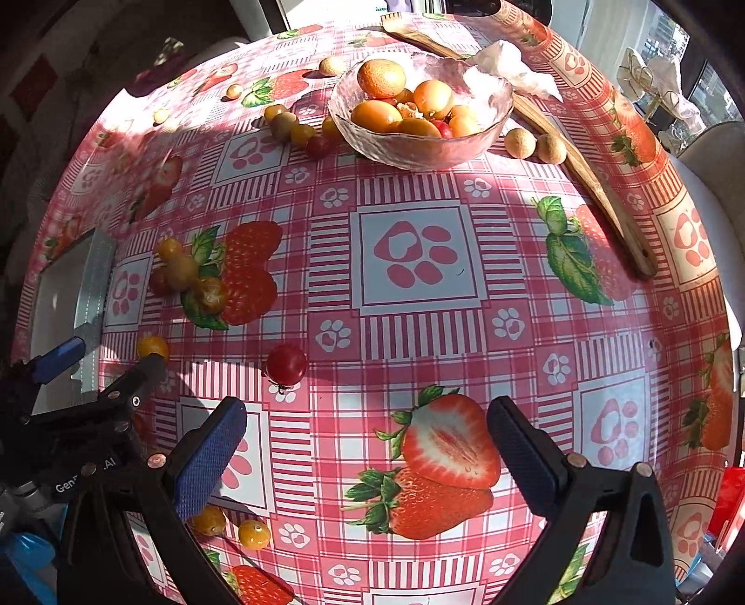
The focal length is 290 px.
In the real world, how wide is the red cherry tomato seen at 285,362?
I'd say 0.021 m.
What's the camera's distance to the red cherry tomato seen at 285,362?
0.141 m from the camera.
